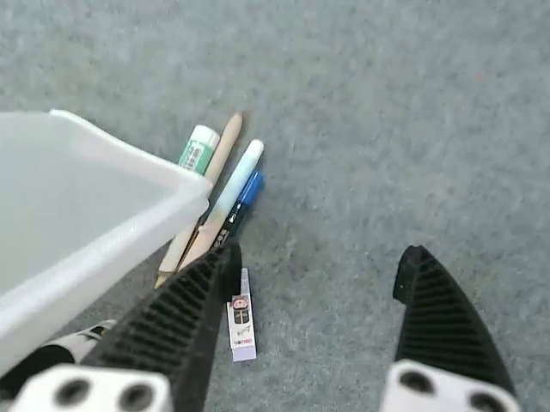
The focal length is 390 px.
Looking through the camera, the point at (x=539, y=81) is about 326mm away.
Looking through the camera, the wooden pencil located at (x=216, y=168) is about 278mm away.
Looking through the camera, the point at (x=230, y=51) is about 305mm away.
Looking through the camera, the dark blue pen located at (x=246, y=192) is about 276mm away.
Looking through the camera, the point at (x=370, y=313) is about 278mm away.
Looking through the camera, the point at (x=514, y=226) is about 299mm away.
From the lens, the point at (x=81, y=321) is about 255mm away.
